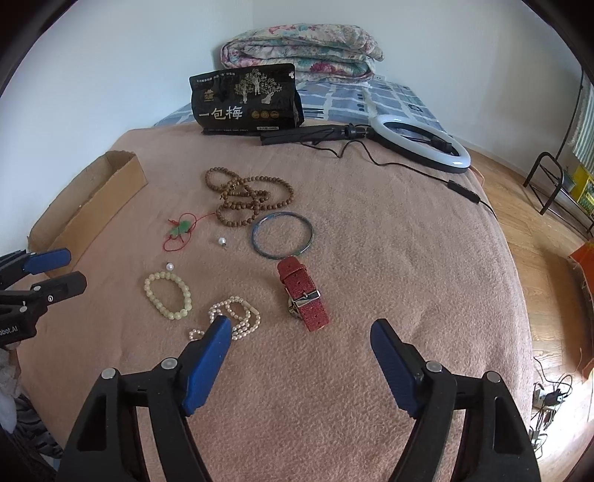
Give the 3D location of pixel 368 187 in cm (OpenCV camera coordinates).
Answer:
(10.3, -10.3, 31.5)

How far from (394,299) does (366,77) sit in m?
1.053

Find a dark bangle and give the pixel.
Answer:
(283,234)

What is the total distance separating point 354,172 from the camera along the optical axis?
33.8 centimetres

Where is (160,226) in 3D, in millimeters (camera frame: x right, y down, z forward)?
(-190, -42, 272)

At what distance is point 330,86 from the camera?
77.8 cm

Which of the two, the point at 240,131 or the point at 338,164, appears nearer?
the point at 338,164

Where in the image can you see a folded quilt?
[301,48]

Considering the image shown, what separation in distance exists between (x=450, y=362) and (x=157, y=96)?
104.0 cm

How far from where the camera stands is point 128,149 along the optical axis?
44.2cm

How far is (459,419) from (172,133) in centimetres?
75.5

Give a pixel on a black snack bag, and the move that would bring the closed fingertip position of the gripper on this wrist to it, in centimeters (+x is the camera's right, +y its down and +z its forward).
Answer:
[247, 100], offset (-10.1, -34.2, 23.2)

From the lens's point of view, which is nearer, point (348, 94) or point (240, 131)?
point (240, 131)

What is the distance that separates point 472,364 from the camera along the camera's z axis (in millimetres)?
165

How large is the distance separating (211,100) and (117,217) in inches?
11.84

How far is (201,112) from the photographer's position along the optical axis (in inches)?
15.32

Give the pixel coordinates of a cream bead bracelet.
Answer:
(169, 295)

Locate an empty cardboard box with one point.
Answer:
(93,200)

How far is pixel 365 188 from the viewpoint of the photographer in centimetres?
31.4

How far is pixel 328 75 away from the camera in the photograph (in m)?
0.792

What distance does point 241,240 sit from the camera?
0.839 feet

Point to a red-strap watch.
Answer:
(304, 295)

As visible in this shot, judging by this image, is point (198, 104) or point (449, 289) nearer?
point (449, 289)
